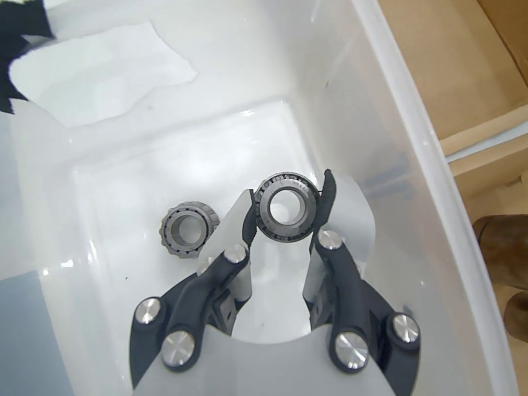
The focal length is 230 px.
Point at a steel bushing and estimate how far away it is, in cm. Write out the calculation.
Location: (176, 245)
Opposite edges: (169, 252), (203, 203)
Apparent span = sqrt((203 - 169)**2 + (252 - 203)**2) = 60 px
Physical span ~ 3.7 cm
Distance from the camera = focal length * physical span / apparent span = 230 * 3.7 / 60 = 14.2 cm
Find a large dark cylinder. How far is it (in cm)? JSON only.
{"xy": [524, 237], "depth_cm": 12.7}
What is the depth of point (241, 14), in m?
0.098
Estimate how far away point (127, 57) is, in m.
0.099
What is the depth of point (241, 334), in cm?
15.4
